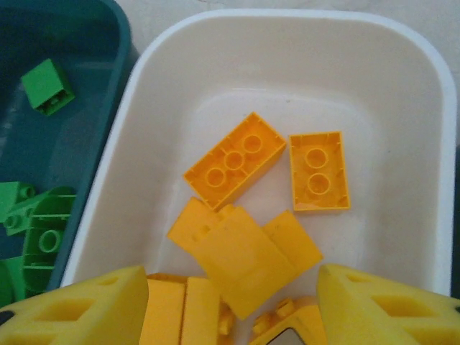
Prompt: is the green lego at (47, 86) left or right of the white container at (356, 75) in this picture?
[1] right [2] left
Response: [2]

Prompt: Moving the orange lego at (245, 154) horizontally to reach the green lego at (47, 86): right or left?
[1] right [2] left
Response: [2]

Prompt: Which direction must the teal bin at (48, 152) be moved, horizontally, to be centred in the photograph?
[1] left [2] right
Response: [2]

